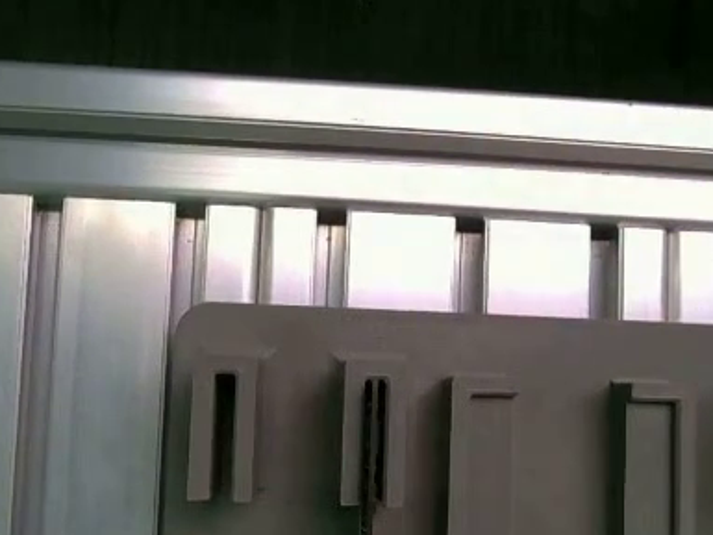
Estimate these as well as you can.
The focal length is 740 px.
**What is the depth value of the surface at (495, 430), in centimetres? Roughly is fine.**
Around 19 cm.

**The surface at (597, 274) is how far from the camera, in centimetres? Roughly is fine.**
Around 22 cm.

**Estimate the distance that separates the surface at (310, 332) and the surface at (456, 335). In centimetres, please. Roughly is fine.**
Around 4 cm.

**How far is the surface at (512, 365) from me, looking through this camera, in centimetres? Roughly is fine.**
Around 20 cm.

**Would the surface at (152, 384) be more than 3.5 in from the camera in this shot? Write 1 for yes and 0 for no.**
1

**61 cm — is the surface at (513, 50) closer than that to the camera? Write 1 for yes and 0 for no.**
0

